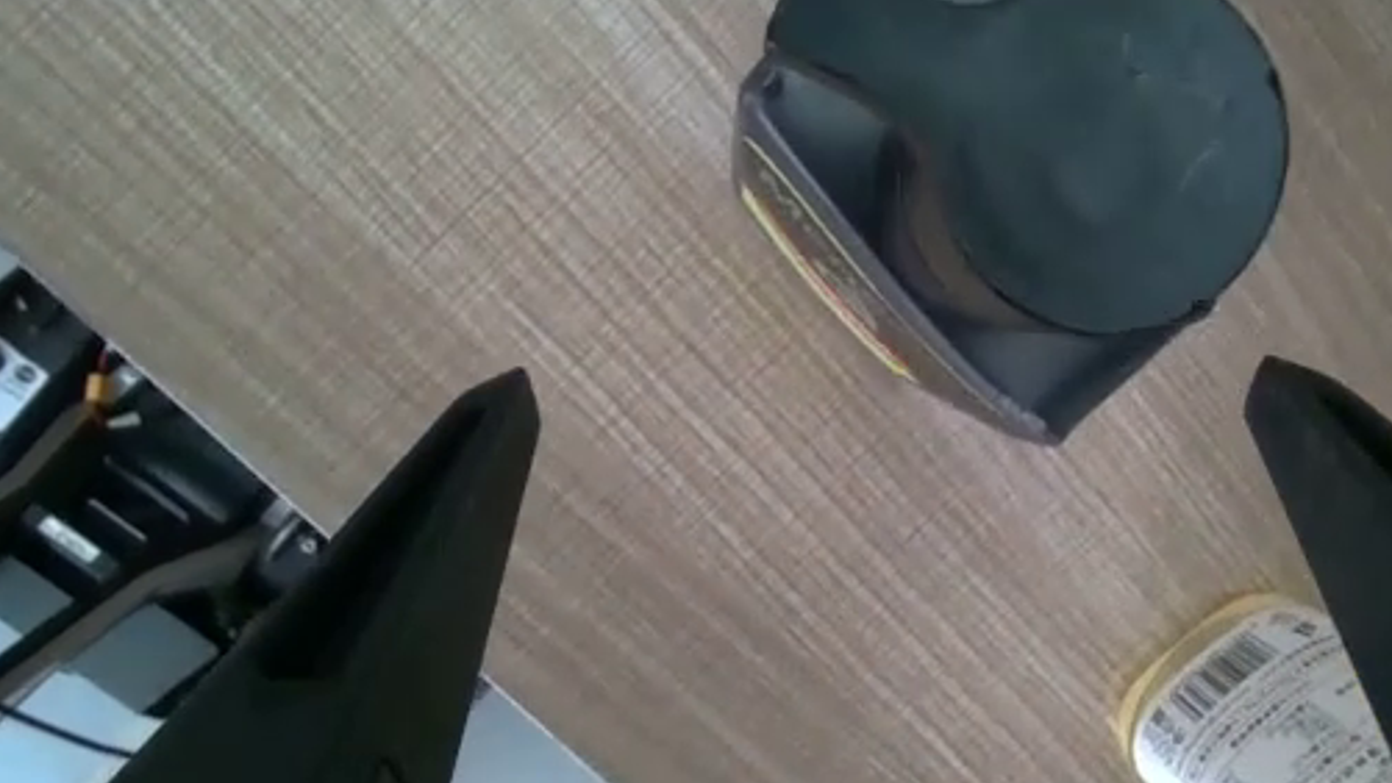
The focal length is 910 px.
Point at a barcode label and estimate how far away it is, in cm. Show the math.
Position in the image: (1223, 670)
Edges: (1180, 710), (1262, 639)
Size in pixels = √((1262 − 1180)² + (710 − 639)²) = 108 px
True size ≈ 2.6 cm
Distance = focal length × true size ÷ size in pixels = 910 × 2.6 ÷ 108 = 21.9 cm
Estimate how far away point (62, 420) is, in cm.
68.9
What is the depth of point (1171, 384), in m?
0.22
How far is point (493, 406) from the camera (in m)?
0.11
